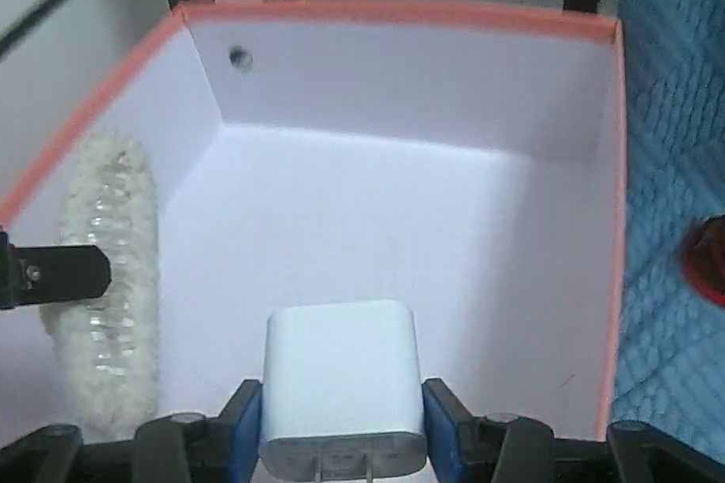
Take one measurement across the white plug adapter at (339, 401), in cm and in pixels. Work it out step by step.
Actual size ≈ 4.3 cm
Opposite edges: (332, 304), (345, 481)
Apparent size = √((345 − 332)² + (481 − 304)²) = 177 px
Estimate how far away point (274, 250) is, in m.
0.40
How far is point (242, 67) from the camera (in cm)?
43.5
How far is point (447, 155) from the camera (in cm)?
42.0
